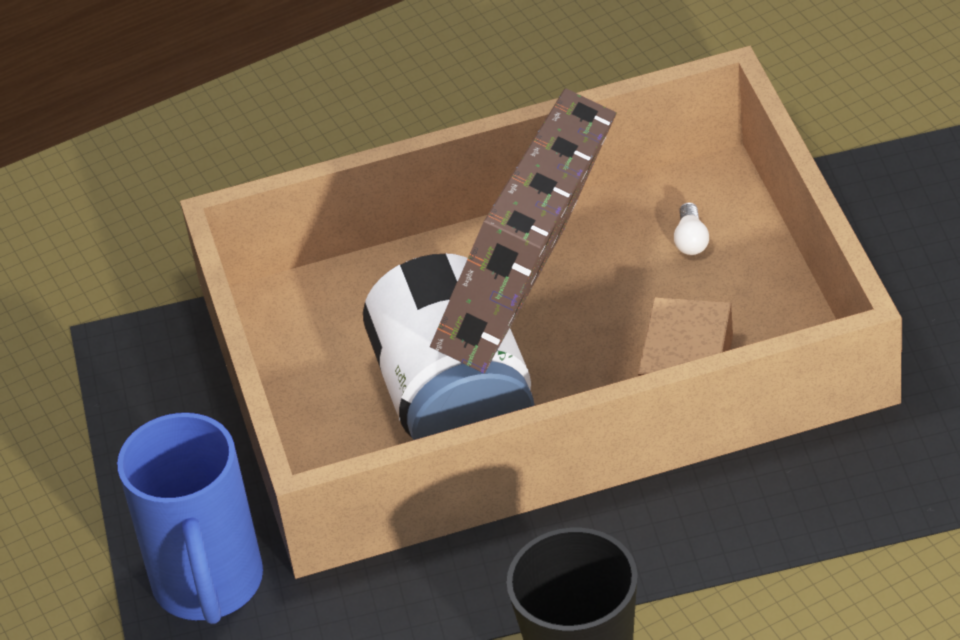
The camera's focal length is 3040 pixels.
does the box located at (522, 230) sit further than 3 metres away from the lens Nope
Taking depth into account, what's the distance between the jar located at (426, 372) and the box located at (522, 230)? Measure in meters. 0.12
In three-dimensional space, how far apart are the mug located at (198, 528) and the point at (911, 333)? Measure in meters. 0.47
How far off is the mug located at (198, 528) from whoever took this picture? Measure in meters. 1.70
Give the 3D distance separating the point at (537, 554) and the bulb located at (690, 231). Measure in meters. 0.33
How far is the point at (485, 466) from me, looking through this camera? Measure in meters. 1.77
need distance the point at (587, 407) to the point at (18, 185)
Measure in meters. 0.49
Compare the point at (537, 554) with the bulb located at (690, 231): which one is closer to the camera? point at (537, 554)
